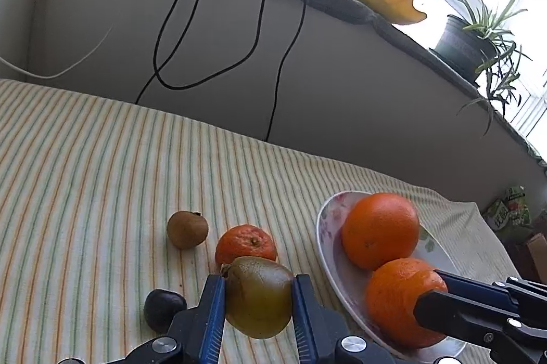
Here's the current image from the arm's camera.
- How far is the striped cloth from me, looking through this camera?
- In this image, the depth of the striped cloth is roughly 155 mm.
- From where this photo was taken, how far away is the brown kiwi-like fruit @ 188,230?
- Along the camera's viewing axis, the brown kiwi-like fruit @ 188,230 is 201 mm out.
- how far is the brown kiwi-like fruit @ 188,230 from the striped cloth @ 26,249 in real life
- Measured point to point, the striped cloth @ 26,249 and the brown kiwi-like fruit @ 188,230 are 107 mm apart.
